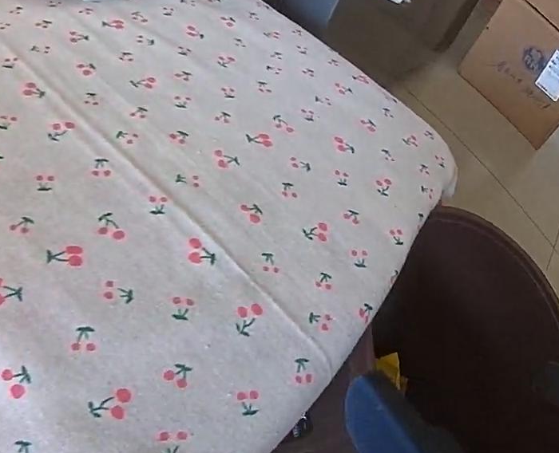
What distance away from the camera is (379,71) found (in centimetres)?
86.4

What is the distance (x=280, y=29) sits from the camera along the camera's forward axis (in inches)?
16.76

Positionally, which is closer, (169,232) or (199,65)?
(169,232)

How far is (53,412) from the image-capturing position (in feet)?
0.56

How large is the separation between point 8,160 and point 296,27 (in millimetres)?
306

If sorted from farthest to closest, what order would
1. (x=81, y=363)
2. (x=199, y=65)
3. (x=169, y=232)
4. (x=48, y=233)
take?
(x=199, y=65) > (x=169, y=232) > (x=48, y=233) > (x=81, y=363)

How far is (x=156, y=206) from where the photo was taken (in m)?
0.25

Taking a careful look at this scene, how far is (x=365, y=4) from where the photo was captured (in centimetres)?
58.1

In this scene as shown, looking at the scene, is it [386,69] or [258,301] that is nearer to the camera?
[258,301]

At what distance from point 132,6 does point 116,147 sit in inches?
6.89

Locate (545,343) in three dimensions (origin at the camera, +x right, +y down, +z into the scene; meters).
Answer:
(0.262, 0.104, 0.410)

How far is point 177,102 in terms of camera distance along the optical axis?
30.9 centimetres

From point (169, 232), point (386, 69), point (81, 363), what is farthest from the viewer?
point (386, 69)

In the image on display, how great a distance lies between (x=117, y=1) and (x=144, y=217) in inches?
9.21

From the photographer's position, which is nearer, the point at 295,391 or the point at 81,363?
the point at 81,363

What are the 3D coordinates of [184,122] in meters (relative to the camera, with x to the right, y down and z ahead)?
(-0.058, -0.066, 0.300)

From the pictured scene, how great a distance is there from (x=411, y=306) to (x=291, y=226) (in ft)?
0.87

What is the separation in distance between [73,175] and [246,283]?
10.8 centimetres

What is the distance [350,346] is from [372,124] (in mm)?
194

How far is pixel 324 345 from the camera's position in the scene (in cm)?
24.0

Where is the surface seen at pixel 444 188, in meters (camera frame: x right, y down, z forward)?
(0.133, -0.030, 0.375)

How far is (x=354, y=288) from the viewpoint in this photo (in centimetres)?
27.1

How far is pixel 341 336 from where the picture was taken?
24.8cm
